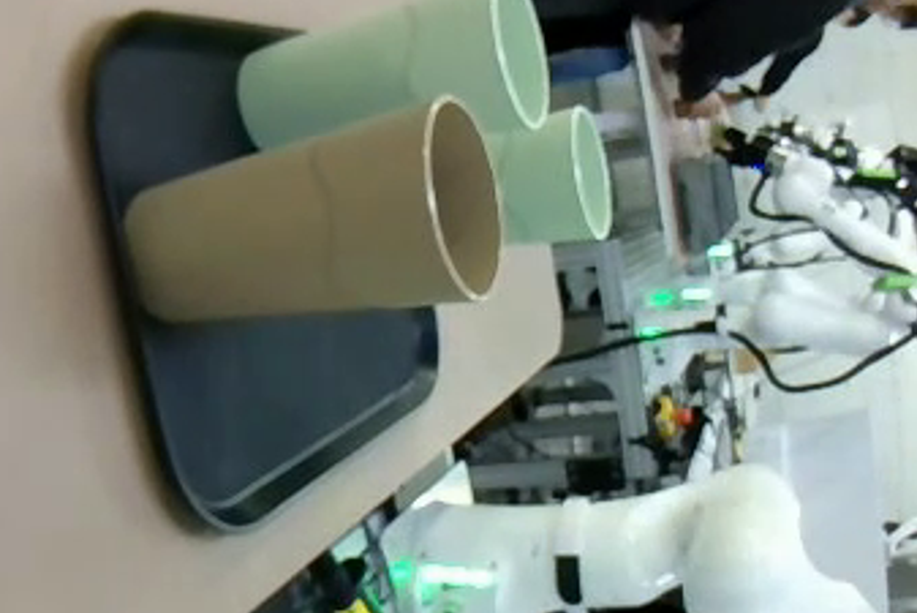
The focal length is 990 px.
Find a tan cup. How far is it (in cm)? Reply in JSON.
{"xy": [376, 213], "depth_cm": 37.4}
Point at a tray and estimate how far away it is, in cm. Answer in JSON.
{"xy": [254, 404], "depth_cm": 52.8}
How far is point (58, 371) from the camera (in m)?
0.40
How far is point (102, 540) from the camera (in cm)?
41.1
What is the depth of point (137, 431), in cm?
44.1
